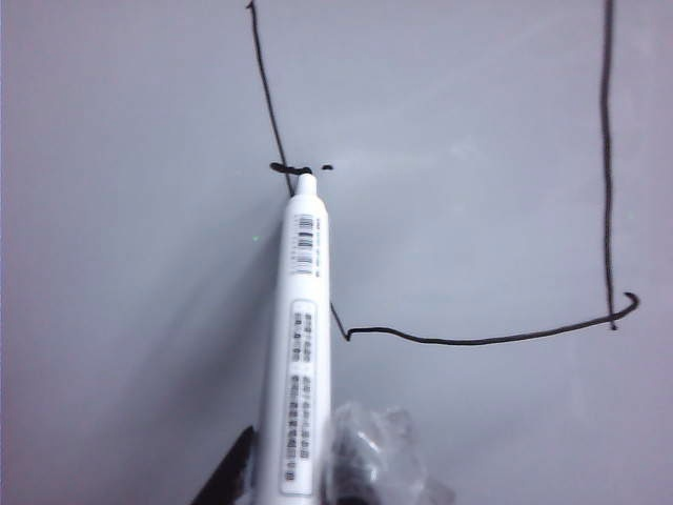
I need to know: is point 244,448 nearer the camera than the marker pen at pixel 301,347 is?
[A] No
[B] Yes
B

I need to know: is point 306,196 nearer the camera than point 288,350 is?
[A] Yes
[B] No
B

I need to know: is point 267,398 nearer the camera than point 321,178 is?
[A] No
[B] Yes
B

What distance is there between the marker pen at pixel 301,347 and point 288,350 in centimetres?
0.3 cm

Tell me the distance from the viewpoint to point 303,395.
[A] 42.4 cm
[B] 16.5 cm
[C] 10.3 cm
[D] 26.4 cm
C

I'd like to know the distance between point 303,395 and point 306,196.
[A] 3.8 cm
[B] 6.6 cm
B

